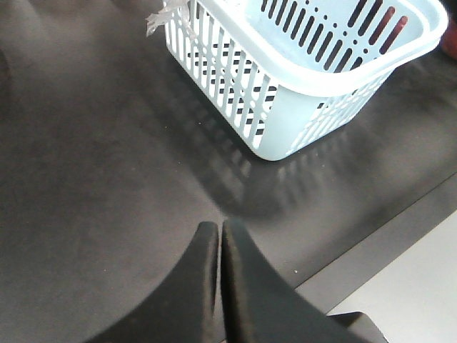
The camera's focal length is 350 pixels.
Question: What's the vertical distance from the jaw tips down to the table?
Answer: 8.0 in

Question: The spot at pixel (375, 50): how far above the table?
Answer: 3.3 in

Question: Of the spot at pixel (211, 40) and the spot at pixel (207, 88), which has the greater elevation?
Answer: the spot at pixel (211, 40)

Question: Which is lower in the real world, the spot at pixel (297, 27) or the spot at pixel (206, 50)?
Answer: the spot at pixel (297, 27)

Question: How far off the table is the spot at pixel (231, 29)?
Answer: 5.6 in

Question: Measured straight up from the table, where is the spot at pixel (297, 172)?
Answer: 0.0 in

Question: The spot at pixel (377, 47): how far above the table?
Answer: 3.5 in

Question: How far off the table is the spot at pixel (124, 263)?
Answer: 0.0 in

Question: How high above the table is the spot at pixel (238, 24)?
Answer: 5.9 in

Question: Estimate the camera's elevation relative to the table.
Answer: 12.6 in

